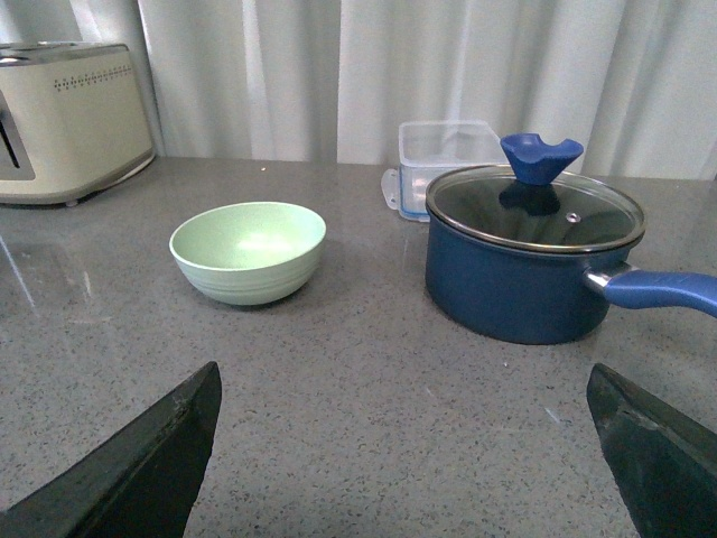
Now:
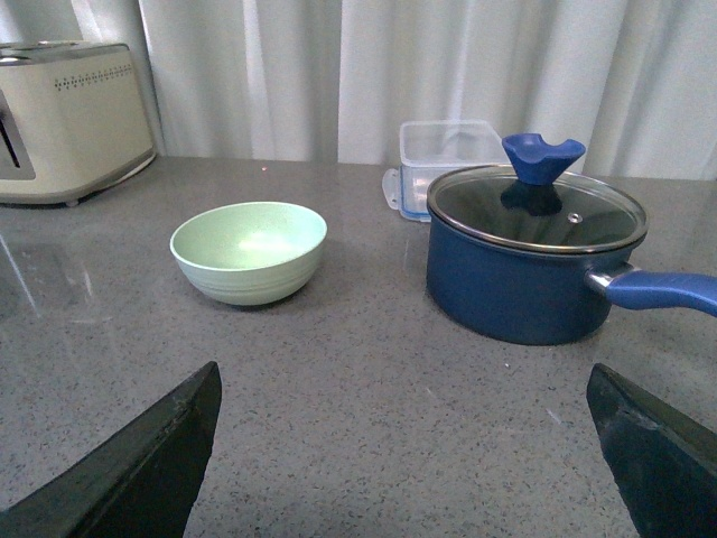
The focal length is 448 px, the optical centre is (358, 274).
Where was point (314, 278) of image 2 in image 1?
[313, 278]
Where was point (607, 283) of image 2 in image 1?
[605, 282]
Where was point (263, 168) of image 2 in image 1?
[263, 168]
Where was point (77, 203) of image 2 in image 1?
[77, 203]
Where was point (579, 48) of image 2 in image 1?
[578, 49]
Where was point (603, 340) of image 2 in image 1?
[601, 339]
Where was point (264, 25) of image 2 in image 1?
[264, 25]
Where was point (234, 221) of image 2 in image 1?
[233, 221]
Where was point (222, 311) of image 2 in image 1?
[221, 310]
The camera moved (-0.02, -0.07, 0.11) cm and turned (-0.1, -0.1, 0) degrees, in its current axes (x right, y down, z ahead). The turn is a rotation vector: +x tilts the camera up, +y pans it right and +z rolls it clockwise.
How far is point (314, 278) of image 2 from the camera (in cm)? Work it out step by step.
Match in image 1: (313, 278)
Lens distortion: small
Corrected for the turn = (313, 278) rotated by (0.1, 0.1, 0) degrees = (314, 277)
Disparity in y = 277 − 278 = -1 px, too small to triangulate
Depth by eye ≈ 43.1 cm
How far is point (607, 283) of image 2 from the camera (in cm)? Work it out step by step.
Match in image 1: (605, 282)
Lens distortion: small
Corrected for the turn = (605, 282) rotated by (0.1, 0.1, 0) degrees = (606, 281)
Disparity in y = 281 − 283 = -2 px, too small to triangulate
Depth by eye ≈ 29.5 cm
